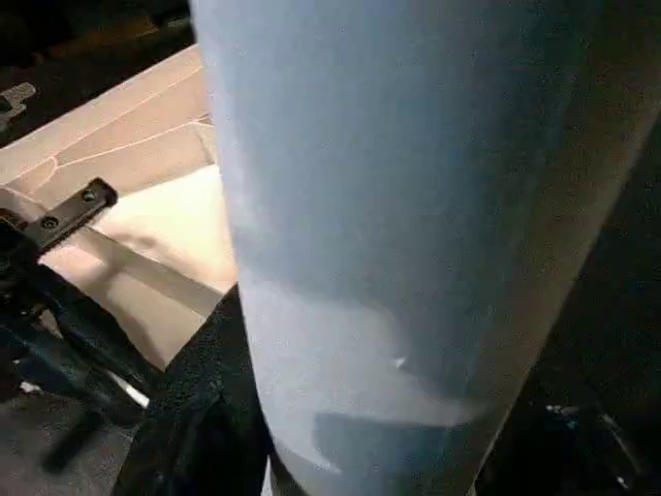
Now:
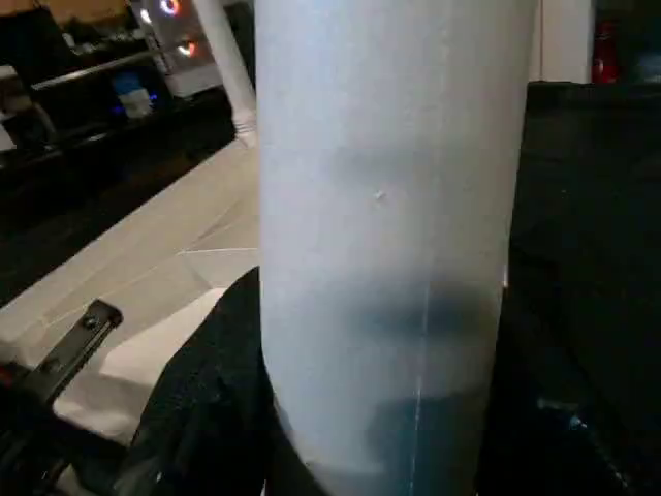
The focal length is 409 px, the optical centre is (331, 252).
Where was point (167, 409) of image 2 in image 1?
on the gripper
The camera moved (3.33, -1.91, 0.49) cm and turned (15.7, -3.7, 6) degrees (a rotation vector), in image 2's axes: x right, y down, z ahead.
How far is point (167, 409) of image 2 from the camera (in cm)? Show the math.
Same point in image 1: it moves with the camera, so can't triangulate
Depth: about 6.0 cm
